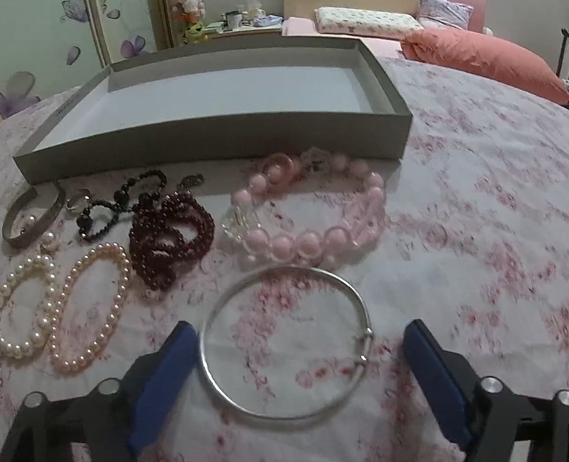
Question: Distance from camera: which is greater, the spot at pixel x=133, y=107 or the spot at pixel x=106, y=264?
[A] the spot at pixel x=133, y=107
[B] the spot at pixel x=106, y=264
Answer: A

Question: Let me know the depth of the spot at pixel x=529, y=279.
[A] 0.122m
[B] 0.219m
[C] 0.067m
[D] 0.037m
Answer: A

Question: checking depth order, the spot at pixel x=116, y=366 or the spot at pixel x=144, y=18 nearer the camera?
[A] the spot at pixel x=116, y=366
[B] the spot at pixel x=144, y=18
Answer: A

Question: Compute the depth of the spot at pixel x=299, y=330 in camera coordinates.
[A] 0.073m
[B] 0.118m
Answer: B

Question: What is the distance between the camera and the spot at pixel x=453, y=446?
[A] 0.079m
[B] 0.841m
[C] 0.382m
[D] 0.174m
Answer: A

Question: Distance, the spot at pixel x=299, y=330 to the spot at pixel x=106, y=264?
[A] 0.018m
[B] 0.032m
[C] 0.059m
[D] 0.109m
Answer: D

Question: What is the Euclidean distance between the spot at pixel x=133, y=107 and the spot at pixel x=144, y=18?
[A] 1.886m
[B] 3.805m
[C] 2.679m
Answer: A

